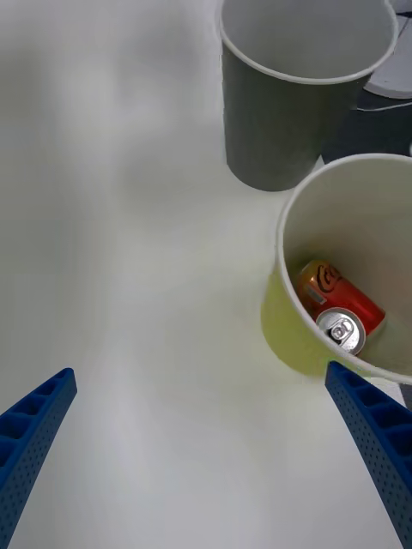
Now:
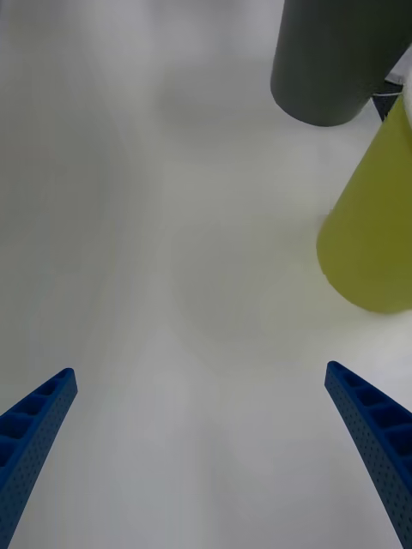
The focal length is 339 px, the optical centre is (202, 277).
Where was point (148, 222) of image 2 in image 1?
[110, 295]
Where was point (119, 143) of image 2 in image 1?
[87, 220]
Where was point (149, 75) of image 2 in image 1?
[116, 150]
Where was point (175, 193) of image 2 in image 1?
[135, 265]
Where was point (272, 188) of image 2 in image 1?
[222, 255]
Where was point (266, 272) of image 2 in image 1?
[213, 337]
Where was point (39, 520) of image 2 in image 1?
out of view
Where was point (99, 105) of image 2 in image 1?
[70, 184]
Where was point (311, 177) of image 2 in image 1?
[259, 243]
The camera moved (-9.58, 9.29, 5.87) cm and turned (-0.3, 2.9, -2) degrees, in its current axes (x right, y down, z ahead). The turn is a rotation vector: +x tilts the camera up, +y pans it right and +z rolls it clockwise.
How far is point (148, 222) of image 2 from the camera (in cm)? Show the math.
In image 1: (110, 295)
Lens distortion: small
With the camera's turn undone = (110, 295) rotated by (0.3, -2.9, 2) degrees = (91, 290)
Disparity in y = 290 - 222 = 68 px
Pixels from centre = 290 - 277 = 13 px
Depth = (focal length * move down - pixels from centre * move ahead) / disparity = (339 * 9.29 - 13 * 5.87) / 68 = (3149.31 - 76.31) / 68 = 3073 / 68 = 45.2 cm
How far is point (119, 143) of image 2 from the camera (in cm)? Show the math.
In image 1: (87, 220)
Lens distortion: small
With the camera's turn undone = (87, 220) rotated by (0.3, -2.9, 2) degrees = (70, 213)
Disparity in y = 213 - 143 = 70 px
Pixels from centre = 213 - 277 = -64 px
Depth = (focal length * move down - pixels from centre * move ahead) / disparity = (339 * 9.29 - (-64) * 5.87) / 70 = (3149.31 - (-375.68)) / 70 = 3524.99 / 70 = 50.4 cm
